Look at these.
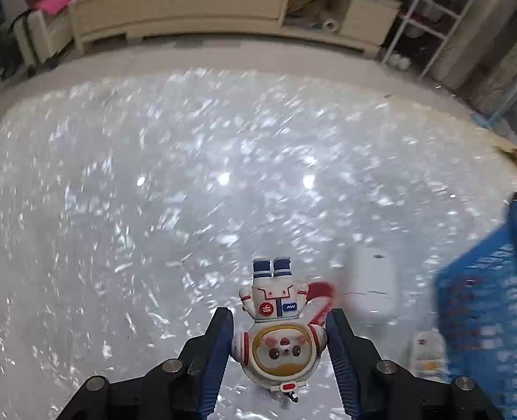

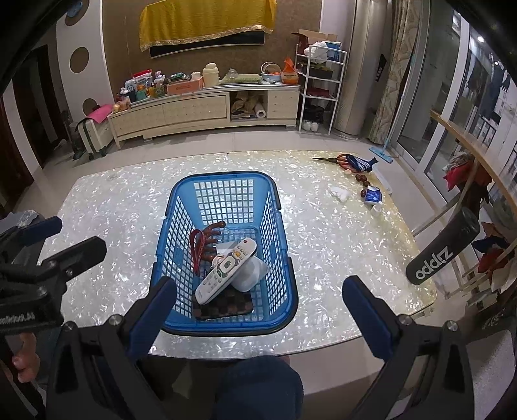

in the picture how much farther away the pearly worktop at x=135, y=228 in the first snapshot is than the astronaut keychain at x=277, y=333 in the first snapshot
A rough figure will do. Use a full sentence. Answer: The depth gap between the astronaut keychain at x=277, y=333 in the first snapshot and the farther pearly worktop at x=135, y=228 in the first snapshot is 152 millimetres.
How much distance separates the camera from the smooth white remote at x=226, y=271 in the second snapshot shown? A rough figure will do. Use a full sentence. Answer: Measured from the camera, the smooth white remote at x=226, y=271 in the second snapshot shown is 306 millimetres away.
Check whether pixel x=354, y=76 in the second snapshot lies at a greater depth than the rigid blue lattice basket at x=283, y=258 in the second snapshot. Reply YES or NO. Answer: YES.
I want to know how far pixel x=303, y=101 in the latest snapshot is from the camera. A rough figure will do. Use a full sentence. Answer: From the lens, pixel x=303, y=101 in the latest snapshot is about 1488 millimetres away.
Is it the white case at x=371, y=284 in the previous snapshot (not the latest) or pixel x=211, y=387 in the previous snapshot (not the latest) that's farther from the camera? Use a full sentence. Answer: Seen from the camera, of the white case at x=371, y=284 in the previous snapshot (not the latest) and pixel x=211, y=387 in the previous snapshot (not the latest) the further one is the white case at x=371, y=284 in the previous snapshot (not the latest).
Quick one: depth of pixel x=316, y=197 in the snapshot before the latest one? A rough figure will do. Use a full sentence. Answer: The camera is separated from pixel x=316, y=197 in the snapshot before the latest one by 290 millimetres.
